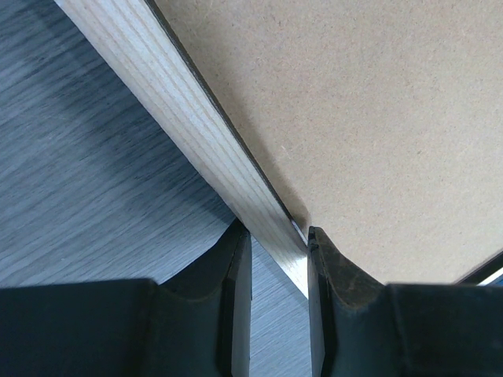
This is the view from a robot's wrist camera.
Lining my fingers up with the wood strip located at (122, 25) takes a sideways move of 3.7 cm left.
Looking through the camera, the wood strip located at (122, 25) is about 8.1 cm away.
